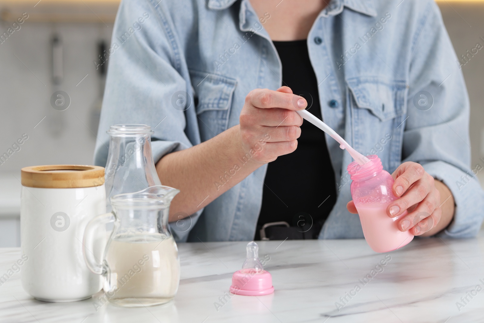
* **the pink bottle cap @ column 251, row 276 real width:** 50 mm
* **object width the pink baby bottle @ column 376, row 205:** 56 mm
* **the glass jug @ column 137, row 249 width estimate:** 110 mm
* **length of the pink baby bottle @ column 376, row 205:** 133 mm
